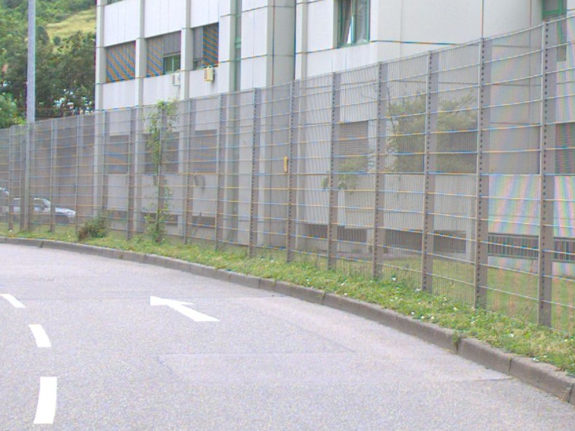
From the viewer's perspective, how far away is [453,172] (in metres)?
23.9

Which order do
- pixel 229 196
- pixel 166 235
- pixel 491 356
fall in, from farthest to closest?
1. pixel 166 235
2. pixel 229 196
3. pixel 491 356

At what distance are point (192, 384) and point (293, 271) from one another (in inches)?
558

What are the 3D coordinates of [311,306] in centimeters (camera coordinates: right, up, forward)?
(27, -103, 2696)

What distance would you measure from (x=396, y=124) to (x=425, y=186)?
1567mm

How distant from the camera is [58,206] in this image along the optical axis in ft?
174

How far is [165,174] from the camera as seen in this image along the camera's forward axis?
42.7 meters

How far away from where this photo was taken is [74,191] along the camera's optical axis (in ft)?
167

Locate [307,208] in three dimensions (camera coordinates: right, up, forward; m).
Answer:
(0.27, 0.08, 31.62)

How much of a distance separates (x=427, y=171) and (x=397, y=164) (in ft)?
4.51

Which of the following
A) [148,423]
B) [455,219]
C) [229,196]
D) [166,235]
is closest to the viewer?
[148,423]

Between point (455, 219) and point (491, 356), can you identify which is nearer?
point (491, 356)

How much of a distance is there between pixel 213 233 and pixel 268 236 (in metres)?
4.71

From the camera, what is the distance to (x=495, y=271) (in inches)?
848

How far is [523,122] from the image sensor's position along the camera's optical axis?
20.7m

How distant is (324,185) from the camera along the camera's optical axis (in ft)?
101

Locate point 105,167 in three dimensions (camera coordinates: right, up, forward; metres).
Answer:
(-3.69, 0.96, 48.35)

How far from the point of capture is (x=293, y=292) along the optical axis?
29.2 metres

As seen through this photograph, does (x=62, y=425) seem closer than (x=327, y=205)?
Yes

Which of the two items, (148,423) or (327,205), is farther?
(327,205)

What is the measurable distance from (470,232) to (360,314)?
2.58 m

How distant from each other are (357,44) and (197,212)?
37141mm

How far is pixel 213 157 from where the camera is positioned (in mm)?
38701
